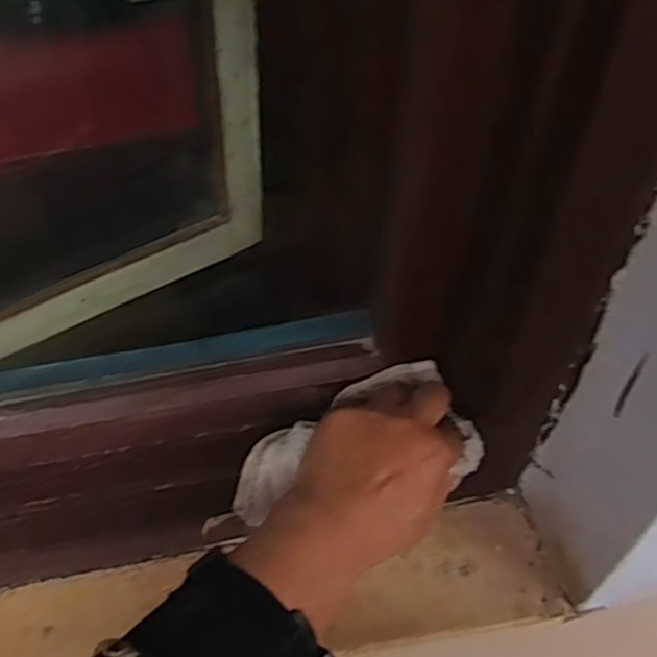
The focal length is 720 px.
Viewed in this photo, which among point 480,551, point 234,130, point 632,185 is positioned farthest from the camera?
point 234,130

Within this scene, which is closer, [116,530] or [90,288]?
[116,530]

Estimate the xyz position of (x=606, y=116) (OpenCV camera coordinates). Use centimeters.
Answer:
(12.2, -9.2, 34.7)

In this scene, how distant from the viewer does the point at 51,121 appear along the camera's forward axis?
0.963 meters

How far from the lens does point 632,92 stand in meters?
0.336

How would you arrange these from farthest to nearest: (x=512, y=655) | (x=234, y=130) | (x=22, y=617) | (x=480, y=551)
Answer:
1. (x=512, y=655)
2. (x=234, y=130)
3. (x=480, y=551)
4. (x=22, y=617)

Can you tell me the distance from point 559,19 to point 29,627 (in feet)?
1.478

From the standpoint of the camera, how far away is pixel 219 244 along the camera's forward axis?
623mm

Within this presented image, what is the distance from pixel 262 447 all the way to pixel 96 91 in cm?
71.6

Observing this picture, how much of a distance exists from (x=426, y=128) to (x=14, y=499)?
34.5 cm

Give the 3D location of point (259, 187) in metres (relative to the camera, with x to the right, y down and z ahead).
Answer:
(-0.060, -0.115, 0.610)

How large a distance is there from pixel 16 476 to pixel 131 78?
69.9 cm

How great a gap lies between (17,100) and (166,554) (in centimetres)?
71.1

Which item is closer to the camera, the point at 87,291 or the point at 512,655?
the point at 87,291

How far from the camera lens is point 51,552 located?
461 mm

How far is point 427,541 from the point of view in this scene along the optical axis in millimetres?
511

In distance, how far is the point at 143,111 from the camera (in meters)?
1.020

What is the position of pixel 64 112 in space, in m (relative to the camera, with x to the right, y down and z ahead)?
(-0.359, -0.288, 0.971)

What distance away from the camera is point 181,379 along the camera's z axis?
1.593 feet

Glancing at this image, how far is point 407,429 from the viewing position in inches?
16.56

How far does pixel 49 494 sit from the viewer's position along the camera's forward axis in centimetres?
46.6

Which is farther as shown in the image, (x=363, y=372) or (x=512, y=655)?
(x=512, y=655)

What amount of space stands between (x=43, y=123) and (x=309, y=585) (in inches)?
32.13
